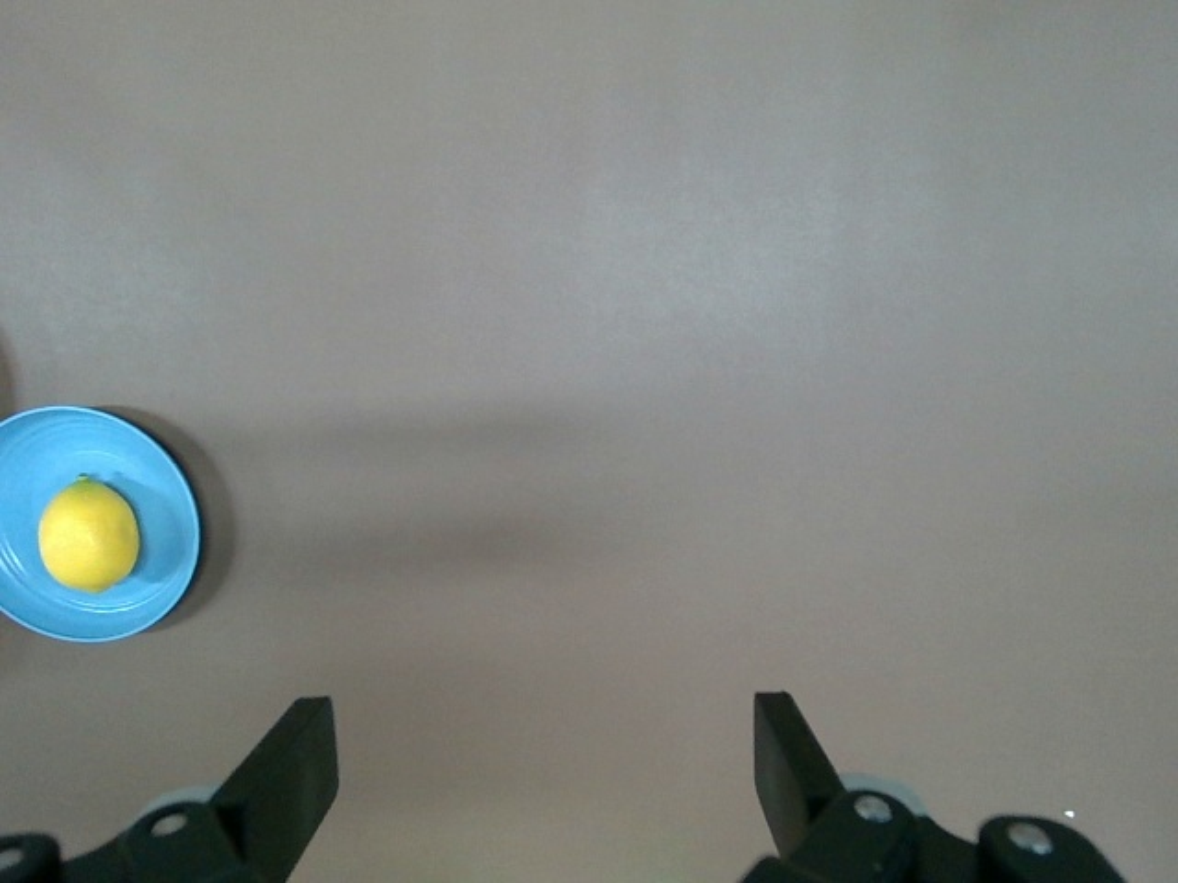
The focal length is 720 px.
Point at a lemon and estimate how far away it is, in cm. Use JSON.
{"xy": [87, 534], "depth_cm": 54.0}
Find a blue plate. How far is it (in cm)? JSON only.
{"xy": [170, 552], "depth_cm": 58.7}
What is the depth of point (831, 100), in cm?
54.4
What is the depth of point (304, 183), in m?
0.56
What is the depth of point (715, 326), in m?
0.57
